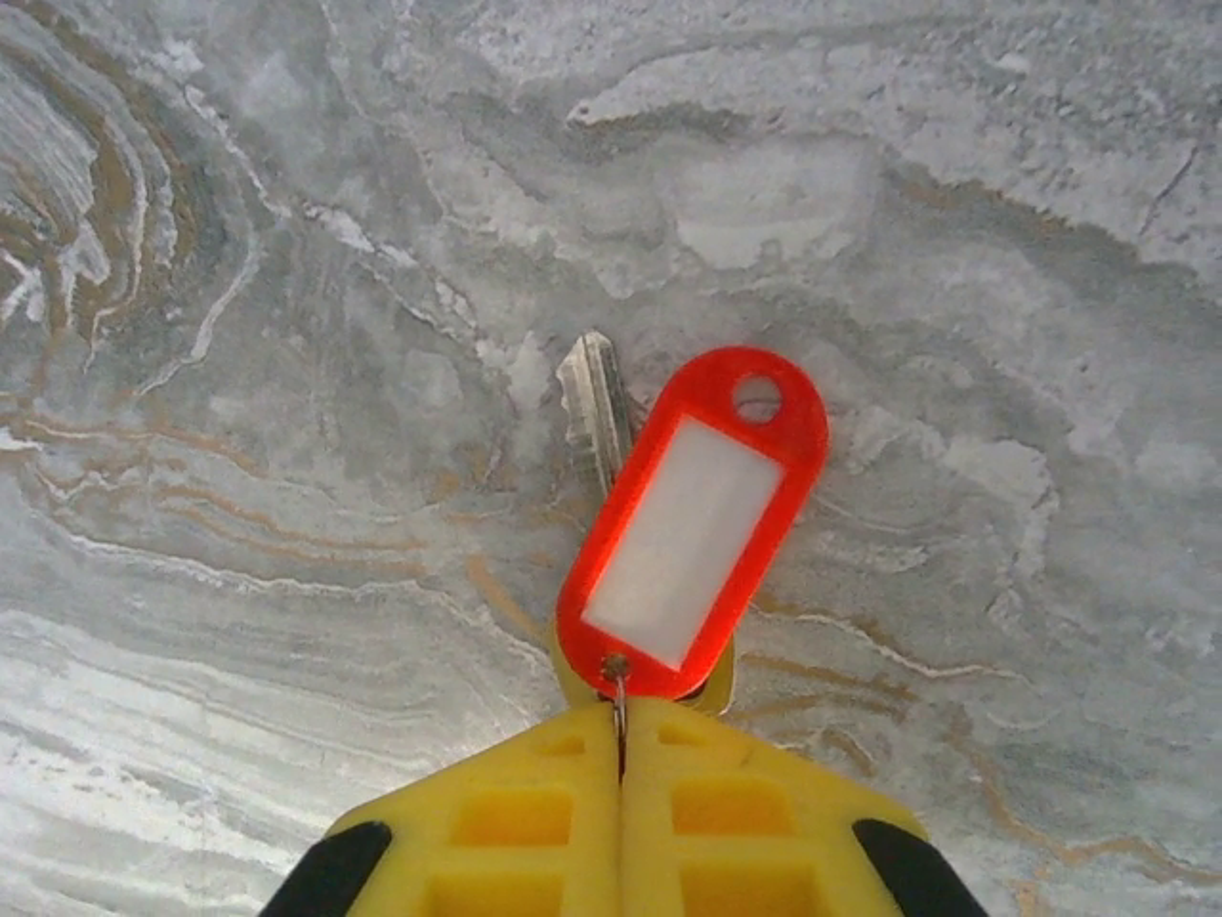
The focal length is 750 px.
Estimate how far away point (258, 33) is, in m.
0.099
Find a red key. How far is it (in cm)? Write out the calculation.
Pixel: (694, 526)
Edge pixels: (615, 485), (770, 564)
Size in the image = √((770 - 615)² + (564 - 485)²) = 174 px
Real size ≈ 2.1 cm
Depth = focal length · real size / size in the image = 750 · 2.1 / 174 = 9.1 cm
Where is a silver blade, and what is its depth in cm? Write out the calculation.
Pixel: (592, 402)
Edge pixels: (584, 334), (607, 489)
Size in the image = √((607 - 584)² + (489 - 334)²) = 157 px
Real size ≈ 2.0 cm
Depth = focal length · real size / size in the image = 750 · 2.0 / 157 = 9.6 cm
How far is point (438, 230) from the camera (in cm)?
9.8
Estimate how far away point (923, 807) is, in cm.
9.7
